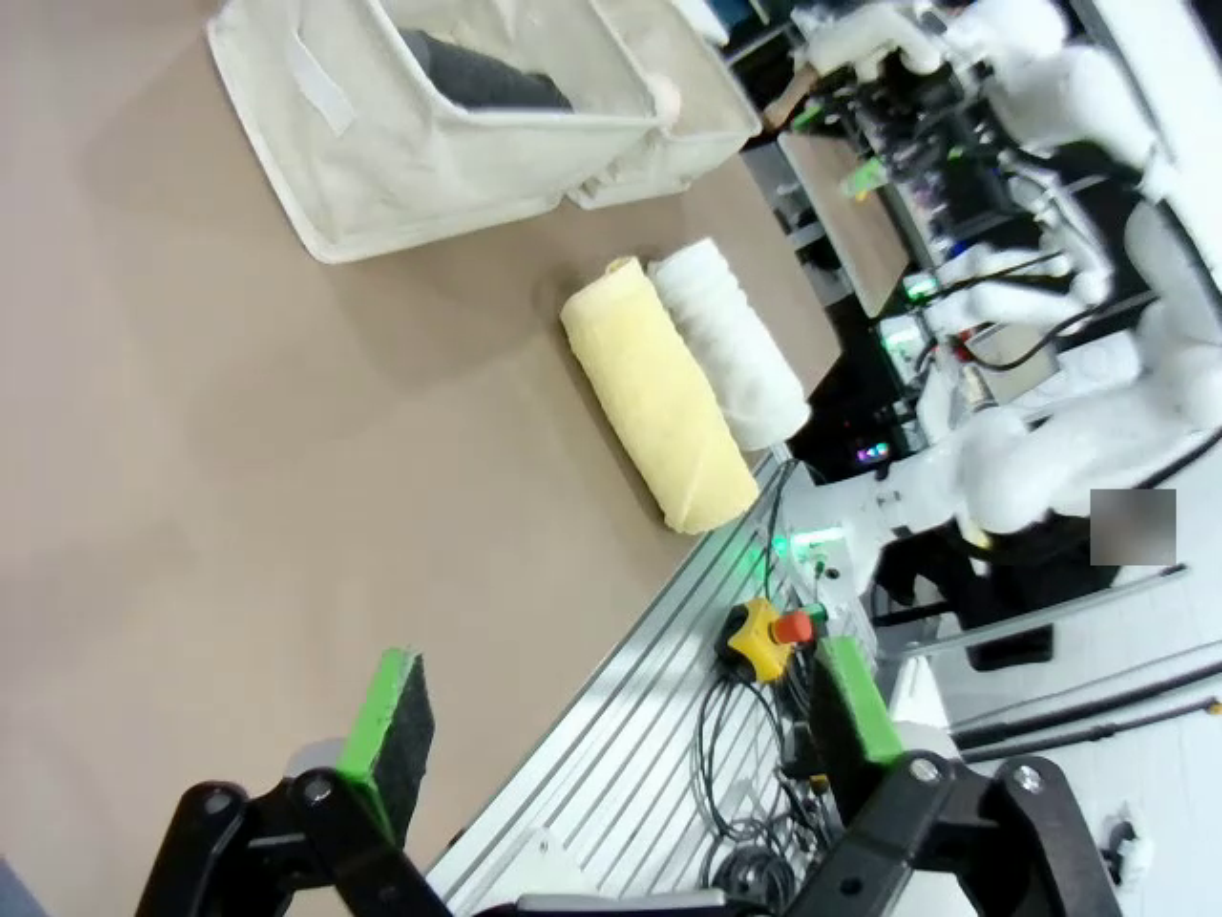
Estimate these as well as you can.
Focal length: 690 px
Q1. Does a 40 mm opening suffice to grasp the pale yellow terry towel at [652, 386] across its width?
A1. No.

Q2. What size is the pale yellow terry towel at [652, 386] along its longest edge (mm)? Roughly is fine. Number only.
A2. 208

